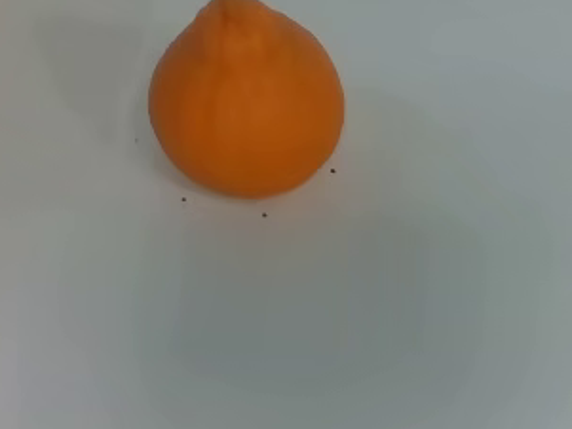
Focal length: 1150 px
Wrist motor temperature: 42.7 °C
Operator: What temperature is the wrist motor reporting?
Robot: 42.7 °C
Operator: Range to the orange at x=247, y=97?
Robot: 455 millimetres, roughly.
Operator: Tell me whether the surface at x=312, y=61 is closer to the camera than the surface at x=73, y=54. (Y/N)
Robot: Y
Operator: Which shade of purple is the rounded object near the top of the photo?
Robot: The rounded object isn't purple; it's orange.
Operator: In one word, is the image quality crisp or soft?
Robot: Soft
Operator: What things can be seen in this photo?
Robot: A single orange, fruit-like object and a few small dark specks on a pale surface.
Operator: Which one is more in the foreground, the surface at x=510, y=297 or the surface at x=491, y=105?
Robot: Pretty sure it's the surface at x=510, y=297.
